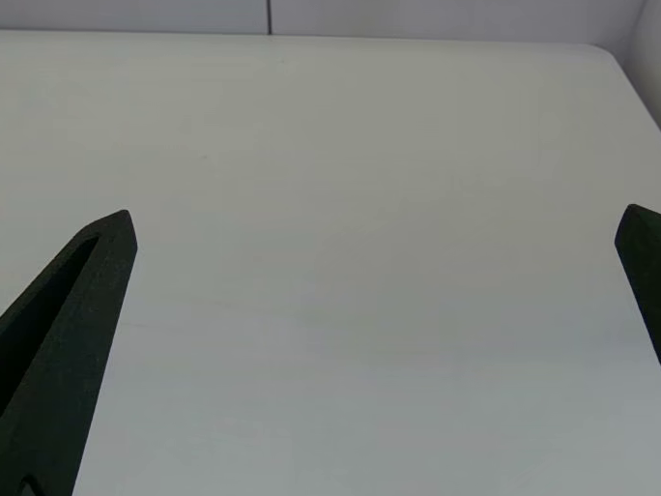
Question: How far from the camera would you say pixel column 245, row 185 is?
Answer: around 50.3 centimetres

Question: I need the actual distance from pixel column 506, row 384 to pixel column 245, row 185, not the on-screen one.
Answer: around 25.6 centimetres

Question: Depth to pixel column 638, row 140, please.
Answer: around 55.9 centimetres

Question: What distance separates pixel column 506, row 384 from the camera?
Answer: around 36.2 centimetres

